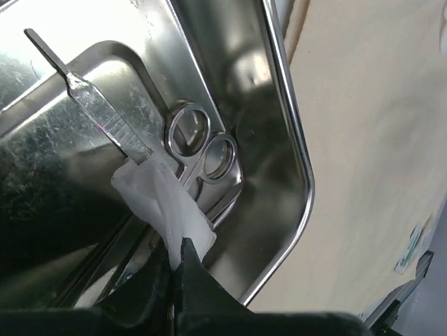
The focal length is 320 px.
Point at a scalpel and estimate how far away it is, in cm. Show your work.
Position in the image: (93, 100)
Endpoints: (27, 28), (143, 160)
Span in the image = sqrt((143 - 27)^2 + (160 - 28)^2) = 176 px
Physical span: about 6.3 cm
Depth = focal length * physical span / span in the image = 320 * 6.3 / 176 = 11.5 cm
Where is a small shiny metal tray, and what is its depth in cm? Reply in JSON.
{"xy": [289, 112], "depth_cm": 13.2}
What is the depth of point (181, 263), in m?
0.109
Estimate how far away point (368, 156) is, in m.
0.305
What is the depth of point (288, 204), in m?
0.175
